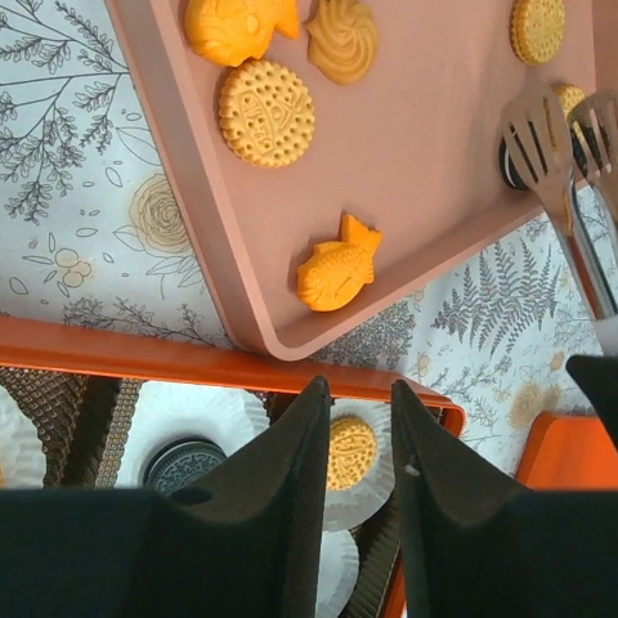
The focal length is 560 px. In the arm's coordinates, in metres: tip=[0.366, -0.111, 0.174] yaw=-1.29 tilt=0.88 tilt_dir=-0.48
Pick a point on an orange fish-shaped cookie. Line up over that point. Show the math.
Orange fish-shaped cookie: pixel (337, 269)
Spot straight below the gripper: (151, 281)
Gap right in the picture ≈ 0.085 m
Gap up in the picture ≈ 0.002 m
Picture right, in the arm's axes = (cos(yaw), sin(yaw)) = (cos(-1.29), sin(-1.29)) = (0.277, -0.961)
Picture up, in the arm's axes = (-sin(yaw), cos(yaw)) = (0.961, 0.277)
Move = gap right × picture right + gap up × picture up = 0.085 × (0.277, -0.961) + 0.002 × (0.961, 0.277) = (0.025, -0.081) m
Goal = tip + move = (0.366, -0.111) + (0.025, -0.081) = (0.391, -0.192) m
Length of the move = √(0.025² + (-0.081)²) = 0.085 m
Lined up already (within 0.02 m)? 0.085 ≥ 0.02, so no
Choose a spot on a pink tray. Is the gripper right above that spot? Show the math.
Pink tray: pixel (395, 166)
Spot straight below the gripper: (151, 281)
Gap right in the picture ≈ 0.140 m
Gap up in the picture ≈ 0.053 m
Picture right, in the arm's axes = (cos(yaw), sin(yaw)) = (cos(-1.29), sin(-1.29)) = (0.277, -0.961)
Picture up, in the arm's axes = (-sin(yaw), cos(yaw)) = (0.961, 0.277)
Move = gap right × picture right + gap up × picture up = 0.140 × (0.277, -0.961) + 0.053 × (0.961, 0.277) = (0.090, -0.120) m
Goal = tip + move = (0.366, -0.111) + (0.090, -0.120) = (0.456, -0.231) m
Length of the move = √(0.090² + (-0.120)²) = 0.150 m
Lined up (within 0.02 m)? 0.150 ≥ 0.02, so no
